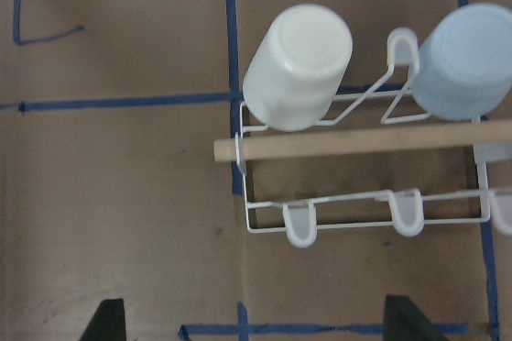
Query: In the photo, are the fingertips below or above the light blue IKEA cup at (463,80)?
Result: The fingertips appear below the light blue IKEA cup at (463,80) in the photo.
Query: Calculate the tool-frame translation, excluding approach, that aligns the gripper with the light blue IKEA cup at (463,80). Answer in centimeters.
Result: It's 14.6 cm to the right and 9.2 cm up.
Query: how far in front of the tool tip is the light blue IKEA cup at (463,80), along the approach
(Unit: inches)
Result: The light blue IKEA cup at (463,80): 5.0 in.
